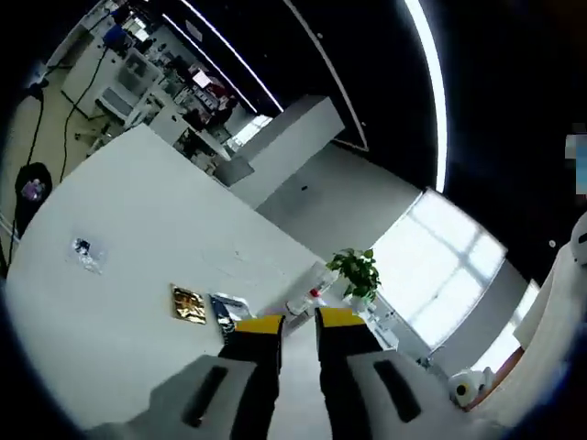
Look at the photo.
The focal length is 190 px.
Q: Distance, the gold sachet seen at (188, 303) to the potted plant seen at (357, 272)?
(1) 0.54 metres
(2) 0.28 metres
(3) 1.04 metres
A: (3) 1.04 metres
Q: Distance, the white table seen at (157, 211) to the dark sachet seen at (226, 309)?
(1) 0.26 metres
(2) 0.15 metres
A: (1) 0.26 metres
Q: Distance, the surface at (166, 95) to the surface at (286, 214)?
(1) 4.65 metres
(2) 2.91 metres
A: (2) 2.91 metres
Q: Distance, the surface at (270, 192) to the surface at (366, 182)?
(1) 1.66 metres
(2) 3.35 metres
A: (1) 1.66 metres
Q: Distance, the surface at (253, 226) to the surface at (409, 309)?
(1) 4.98 metres
(2) 2.28 metres
A: (2) 2.28 metres
Q: Estimate how far from the lens the surface at (395, 230) is.
(1) 1.20 metres
(2) 1.75 metres
(3) 2.56 metres
(4) 0.82 metres
A: (3) 2.56 metres
